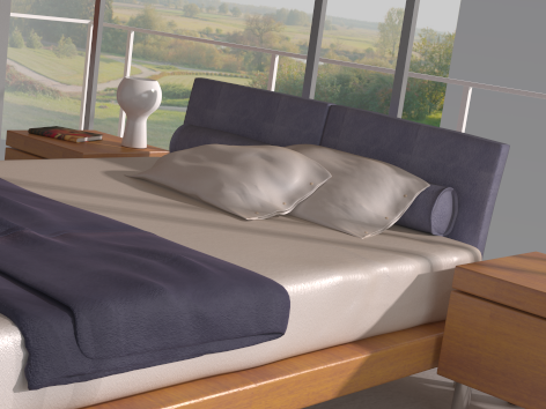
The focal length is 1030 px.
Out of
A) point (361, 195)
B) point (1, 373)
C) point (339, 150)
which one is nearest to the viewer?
point (1, 373)

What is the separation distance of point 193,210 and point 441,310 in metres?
0.95

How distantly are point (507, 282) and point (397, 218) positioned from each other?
60 cm

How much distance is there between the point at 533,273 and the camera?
348cm

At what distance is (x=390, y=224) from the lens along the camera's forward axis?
3.77 metres

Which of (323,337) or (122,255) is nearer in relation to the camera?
(122,255)

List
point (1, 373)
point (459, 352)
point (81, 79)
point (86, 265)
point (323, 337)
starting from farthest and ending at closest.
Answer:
point (81, 79) → point (459, 352) → point (323, 337) → point (86, 265) → point (1, 373)

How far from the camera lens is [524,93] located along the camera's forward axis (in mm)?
5087

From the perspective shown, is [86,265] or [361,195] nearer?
[86,265]

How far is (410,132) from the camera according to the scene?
4122mm

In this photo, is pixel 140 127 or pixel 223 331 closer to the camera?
pixel 223 331

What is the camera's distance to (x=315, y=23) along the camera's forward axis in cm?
495

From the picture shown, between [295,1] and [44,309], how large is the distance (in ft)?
72.1

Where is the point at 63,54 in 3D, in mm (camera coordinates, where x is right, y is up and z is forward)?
(-4771, 3401, 23225)

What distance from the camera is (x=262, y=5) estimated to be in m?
23.7

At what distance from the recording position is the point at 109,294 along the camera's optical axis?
8.15 feet

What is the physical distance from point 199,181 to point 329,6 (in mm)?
20545

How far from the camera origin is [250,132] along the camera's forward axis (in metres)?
4.66

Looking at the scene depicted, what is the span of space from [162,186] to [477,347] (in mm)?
1440

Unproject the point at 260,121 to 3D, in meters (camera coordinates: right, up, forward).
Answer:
(-0.06, 0.37, 4.63)

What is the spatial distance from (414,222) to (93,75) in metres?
2.91

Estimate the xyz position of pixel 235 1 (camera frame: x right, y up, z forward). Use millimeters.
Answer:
(-865, 4642, 23563)

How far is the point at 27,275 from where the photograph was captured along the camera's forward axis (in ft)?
8.33
